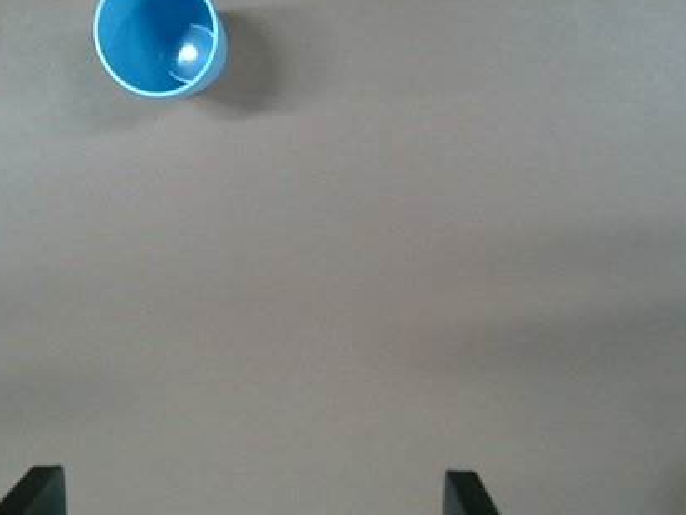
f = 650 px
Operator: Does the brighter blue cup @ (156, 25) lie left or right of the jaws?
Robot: left
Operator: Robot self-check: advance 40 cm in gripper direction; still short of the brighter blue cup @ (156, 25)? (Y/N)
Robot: N
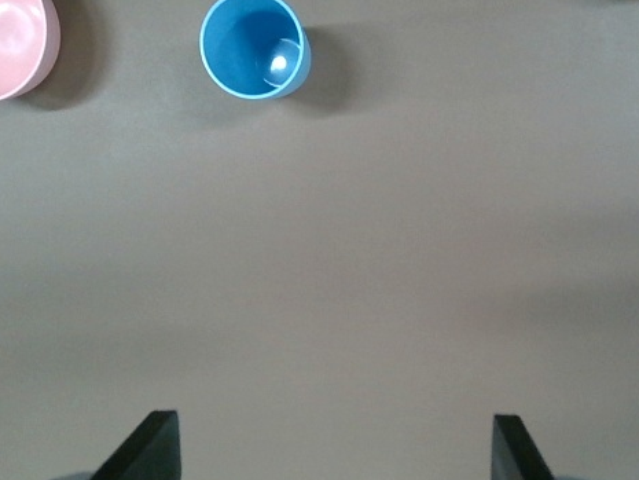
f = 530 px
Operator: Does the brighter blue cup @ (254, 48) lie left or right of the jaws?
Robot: left
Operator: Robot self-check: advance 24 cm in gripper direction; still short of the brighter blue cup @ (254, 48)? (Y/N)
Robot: Y
